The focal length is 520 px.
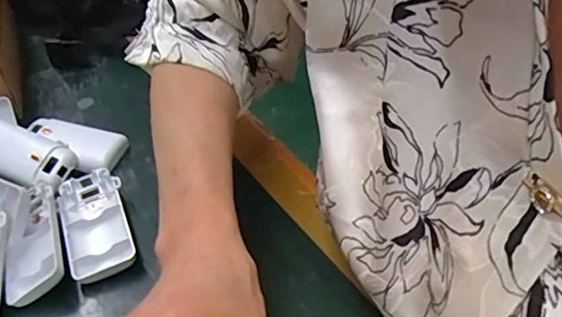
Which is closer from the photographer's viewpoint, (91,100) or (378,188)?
(378,188)

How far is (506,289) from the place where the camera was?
21.7 centimetres

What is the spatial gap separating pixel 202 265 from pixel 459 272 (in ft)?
0.38

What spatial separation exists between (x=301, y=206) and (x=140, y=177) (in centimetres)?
13.6

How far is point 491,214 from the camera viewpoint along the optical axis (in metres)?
0.23

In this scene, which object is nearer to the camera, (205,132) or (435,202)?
(435,202)

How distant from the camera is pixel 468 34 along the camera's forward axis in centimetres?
22.0

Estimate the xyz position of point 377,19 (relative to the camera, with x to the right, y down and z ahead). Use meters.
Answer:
(0.047, -0.068, 0.256)

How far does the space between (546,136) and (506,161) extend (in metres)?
0.03

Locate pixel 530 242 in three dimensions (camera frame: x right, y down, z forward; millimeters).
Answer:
(97, 32, 209)

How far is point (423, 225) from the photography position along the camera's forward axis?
0.25 m

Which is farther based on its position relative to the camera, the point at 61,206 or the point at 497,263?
the point at 61,206

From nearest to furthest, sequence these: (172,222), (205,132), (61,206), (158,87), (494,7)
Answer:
(494,7) → (172,222) → (205,132) → (158,87) → (61,206)

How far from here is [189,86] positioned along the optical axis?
1.090ft

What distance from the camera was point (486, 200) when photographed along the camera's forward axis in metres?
0.23

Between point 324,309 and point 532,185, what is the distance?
17.7cm

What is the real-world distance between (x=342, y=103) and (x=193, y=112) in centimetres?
9.9

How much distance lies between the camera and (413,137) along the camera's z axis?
0.772ft

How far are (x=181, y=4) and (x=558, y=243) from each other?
26.3cm

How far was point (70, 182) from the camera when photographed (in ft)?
1.33

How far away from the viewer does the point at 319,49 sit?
27.4 cm

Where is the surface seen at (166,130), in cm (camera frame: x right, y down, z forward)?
(-7.1, -1.8, 31.8)

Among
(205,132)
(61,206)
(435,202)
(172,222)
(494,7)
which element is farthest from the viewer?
(61,206)
